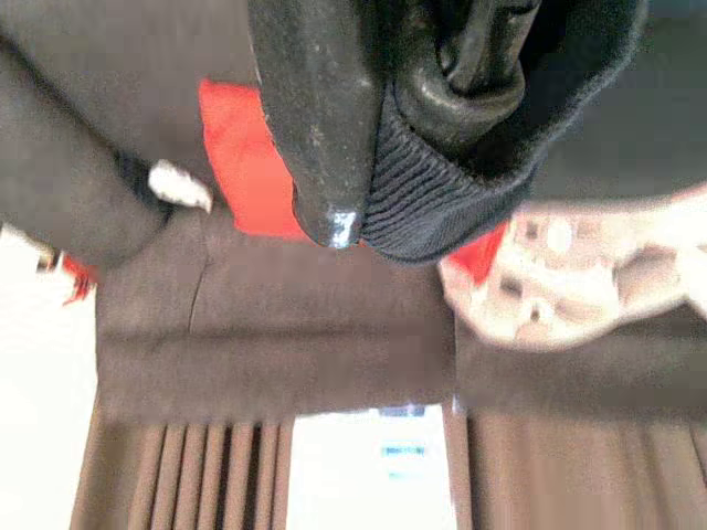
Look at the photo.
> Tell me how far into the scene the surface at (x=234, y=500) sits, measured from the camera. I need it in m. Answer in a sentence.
The surface at (x=234, y=500) is at a depth of 1.165 meters.
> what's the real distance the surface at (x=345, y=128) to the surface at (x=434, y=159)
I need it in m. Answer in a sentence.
The real-world distance between the surface at (x=345, y=128) and the surface at (x=434, y=159) is approximately 0.013 meters.
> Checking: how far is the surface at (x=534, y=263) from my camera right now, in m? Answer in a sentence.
From where the picture was taken, the surface at (x=534, y=263) is about 0.779 meters away.
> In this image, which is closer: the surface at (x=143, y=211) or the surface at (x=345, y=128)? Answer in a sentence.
Checking the surface at (x=143, y=211) against the surface at (x=345, y=128), the one with less depth is the surface at (x=345, y=128).
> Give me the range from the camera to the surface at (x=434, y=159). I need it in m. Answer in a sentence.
The surface at (x=434, y=159) has a depth from the camera of 0.063 meters.
